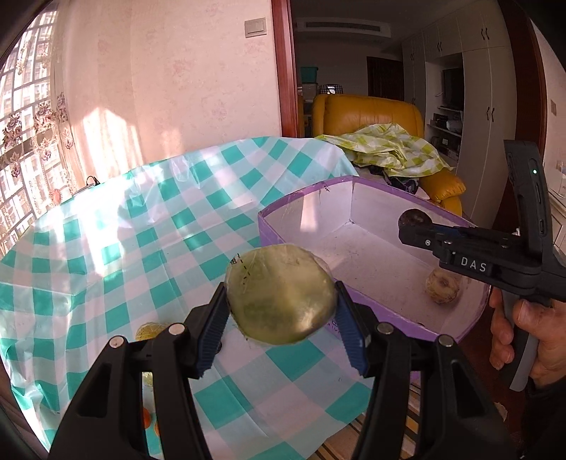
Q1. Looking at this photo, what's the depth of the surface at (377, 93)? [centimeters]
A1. Approximately 367.7 cm.

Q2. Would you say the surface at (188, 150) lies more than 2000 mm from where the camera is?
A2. No

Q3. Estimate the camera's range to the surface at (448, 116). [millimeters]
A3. Somewhere near 1965 mm.

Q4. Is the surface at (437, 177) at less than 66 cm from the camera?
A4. No

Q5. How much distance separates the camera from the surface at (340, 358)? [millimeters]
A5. Depth: 240 mm.

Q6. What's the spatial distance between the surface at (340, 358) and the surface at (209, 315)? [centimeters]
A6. I'd say 22.5 cm.

